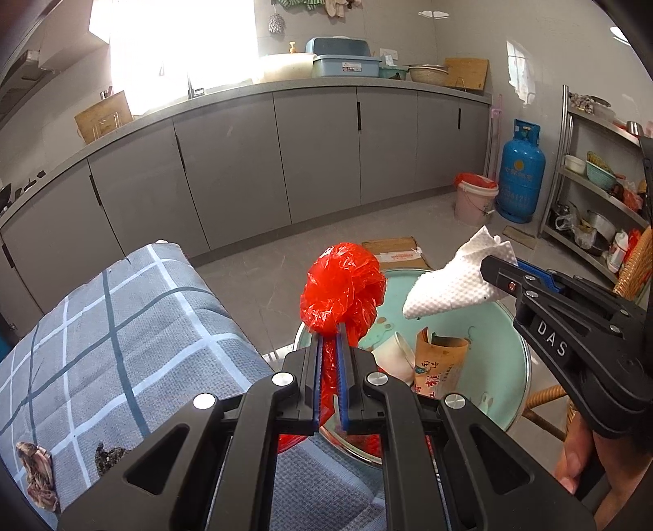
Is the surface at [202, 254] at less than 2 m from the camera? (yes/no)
yes
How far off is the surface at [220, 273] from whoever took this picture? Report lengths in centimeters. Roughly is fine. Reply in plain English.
Looking through the camera, the surface at [220, 273] is about 112 cm away.
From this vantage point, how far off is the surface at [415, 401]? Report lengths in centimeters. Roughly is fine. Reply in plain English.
The range from the camera to the surface at [415, 401] is 6 cm.
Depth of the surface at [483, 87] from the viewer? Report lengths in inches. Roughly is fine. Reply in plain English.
The surface at [483, 87] is at a depth of 49 in.
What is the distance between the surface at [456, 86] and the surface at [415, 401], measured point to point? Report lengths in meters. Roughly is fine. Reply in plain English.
The actual distance between the surface at [456, 86] and the surface at [415, 401] is close to 2.20 m.
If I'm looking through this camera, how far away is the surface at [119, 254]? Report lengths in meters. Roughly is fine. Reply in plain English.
The z-distance from the camera to the surface at [119, 254] is 0.89 m.
